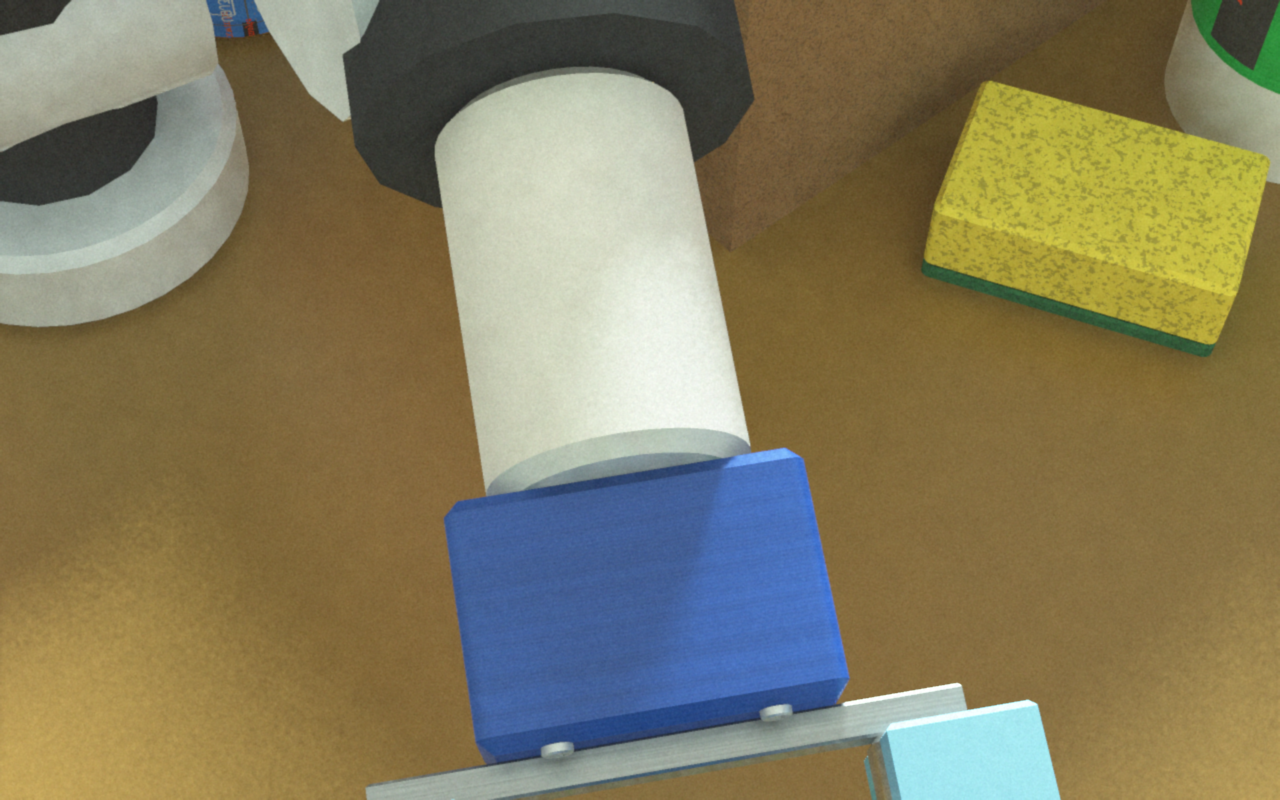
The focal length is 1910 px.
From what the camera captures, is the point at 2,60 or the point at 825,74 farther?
the point at 825,74

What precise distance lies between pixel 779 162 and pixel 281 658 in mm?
228

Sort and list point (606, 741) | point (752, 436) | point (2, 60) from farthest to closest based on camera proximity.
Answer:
point (752, 436)
point (2, 60)
point (606, 741)

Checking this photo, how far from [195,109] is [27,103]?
0.269 ft

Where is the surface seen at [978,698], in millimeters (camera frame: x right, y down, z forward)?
(98, 87, 554)

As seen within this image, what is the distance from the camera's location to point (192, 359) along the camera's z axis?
0.622 meters

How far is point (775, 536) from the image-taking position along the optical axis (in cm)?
29.9

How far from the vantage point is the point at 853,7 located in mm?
600

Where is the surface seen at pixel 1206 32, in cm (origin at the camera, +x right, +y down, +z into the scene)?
(19.4, -12.6, 65.4)

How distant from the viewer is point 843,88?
630 millimetres

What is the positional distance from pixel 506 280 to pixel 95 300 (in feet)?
1.139

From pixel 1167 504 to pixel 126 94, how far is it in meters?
0.345

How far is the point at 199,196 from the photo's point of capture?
621mm

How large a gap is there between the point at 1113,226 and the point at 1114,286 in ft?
0.063

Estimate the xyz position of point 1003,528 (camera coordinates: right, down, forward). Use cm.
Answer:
(11.2, 4.0, 58.8)

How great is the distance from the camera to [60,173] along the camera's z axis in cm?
60.5

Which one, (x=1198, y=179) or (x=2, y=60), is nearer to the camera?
(x=2, y=60)

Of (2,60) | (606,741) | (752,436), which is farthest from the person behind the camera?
(752,436)

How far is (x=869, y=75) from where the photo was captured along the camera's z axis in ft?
2.088

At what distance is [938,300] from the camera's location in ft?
2.099

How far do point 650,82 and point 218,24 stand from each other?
16.27 inches

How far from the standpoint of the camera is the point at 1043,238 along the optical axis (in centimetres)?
61.1

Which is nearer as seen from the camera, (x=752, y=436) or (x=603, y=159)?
(x=603, y=159)
